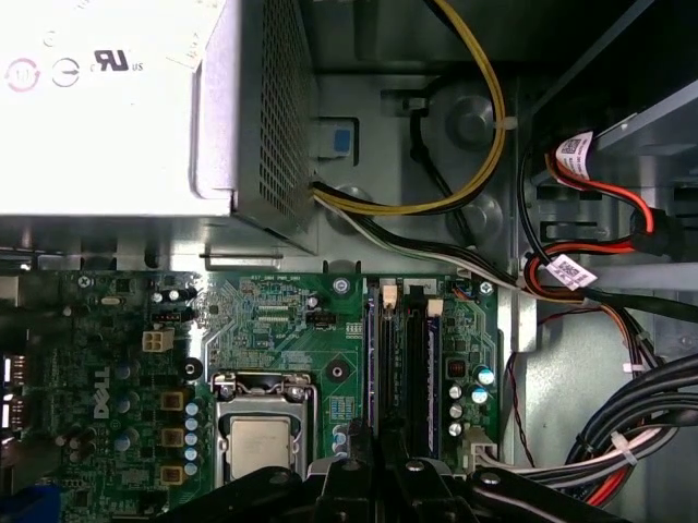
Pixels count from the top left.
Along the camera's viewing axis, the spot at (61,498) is 22 cm out.
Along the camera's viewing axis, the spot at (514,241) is 22 cm out.
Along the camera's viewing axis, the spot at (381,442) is 13 cm out.
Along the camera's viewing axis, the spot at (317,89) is 23 cm out.
